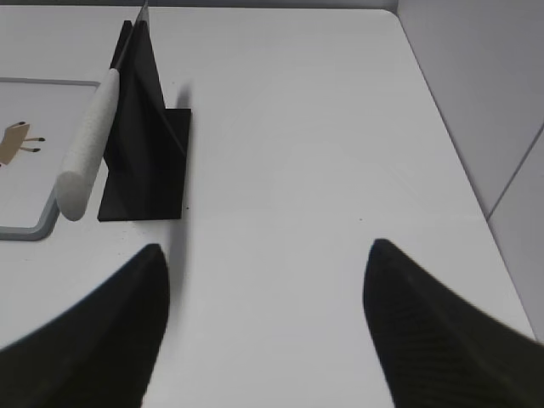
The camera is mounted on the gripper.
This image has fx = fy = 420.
whats closer to the camera the knife handle located at column 87, row 147 or the stand located at column 144, row 149
=> The knife handle
What's the camera depth reading for the spot at pixel column 36, row 357, in cm? Round it.
=> About 7 centimeters
Say the depth of the spot at pixel column 132, row 76. (in cm) Round it.
=> About 35 centimeters
If you measured straight from the spot at pixel column 296, row 88 to the knife handle located at column 87, row 147 with a ruler, what would you get, in cm? Round it.
=> About 32 centimeters
the spot at pixel column 110, row 218 further from lens than the spot at pixel column 294, row 95
=> Nope
The spot at pixel column 296, row 88 — depth, in cm? Round it.
=> About 53 centimeters
What distance separates the spot at pixel column 199, row 112 from the camera, in cm? Round it.
=> About 50 centimeters
